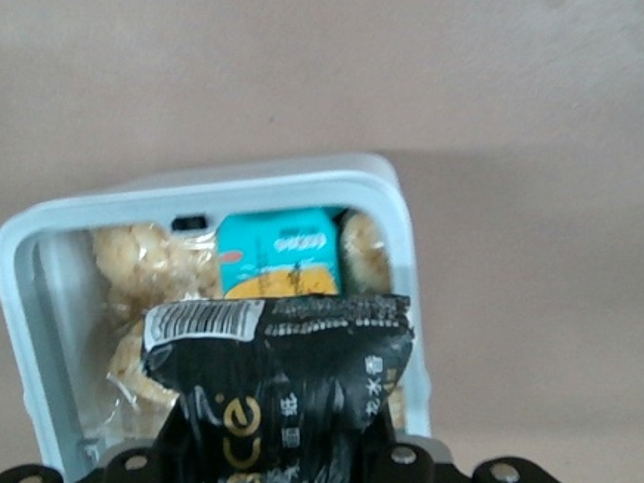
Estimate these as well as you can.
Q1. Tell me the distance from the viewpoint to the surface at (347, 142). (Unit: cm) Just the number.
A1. 29.5

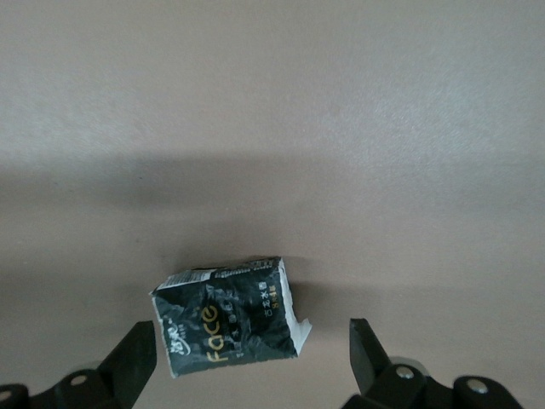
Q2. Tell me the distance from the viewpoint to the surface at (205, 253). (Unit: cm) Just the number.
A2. 19.5

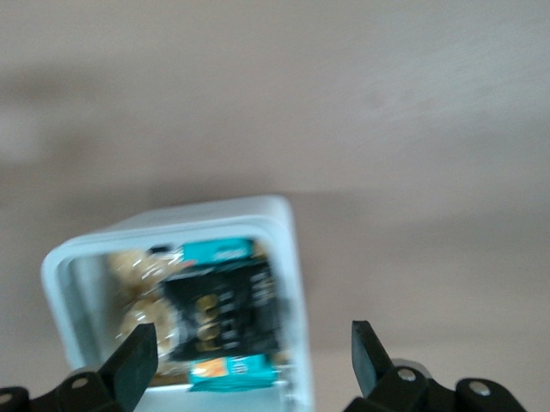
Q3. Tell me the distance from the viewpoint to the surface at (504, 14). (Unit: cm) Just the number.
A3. 25.9

